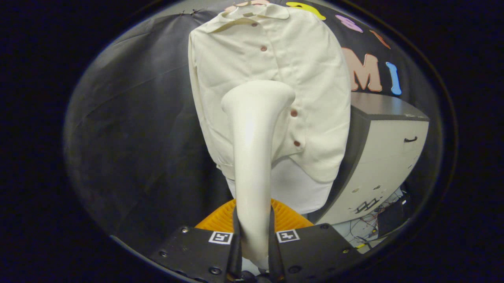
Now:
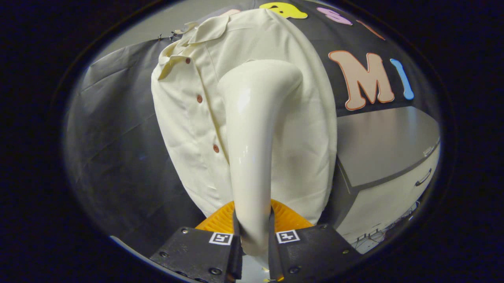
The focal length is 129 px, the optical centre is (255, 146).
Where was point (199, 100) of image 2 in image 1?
[263, 49]
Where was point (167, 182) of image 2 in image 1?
[174, 141]
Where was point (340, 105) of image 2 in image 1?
hidden
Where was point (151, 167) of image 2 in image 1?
[158, 124]
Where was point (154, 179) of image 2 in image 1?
[160, 138]
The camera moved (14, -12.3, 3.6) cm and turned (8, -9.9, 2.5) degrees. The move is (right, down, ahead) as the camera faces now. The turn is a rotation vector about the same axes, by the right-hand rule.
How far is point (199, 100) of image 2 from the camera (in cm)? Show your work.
Match in image 1: (263, 49)
Lens distortion: too large to triangulate
Depth ≈ 19.2 cm
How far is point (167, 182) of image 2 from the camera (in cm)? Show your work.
Match in image 1: (174, 141)
Lens distortion: too large to triangulate
Depth ≈ 43.1 cm
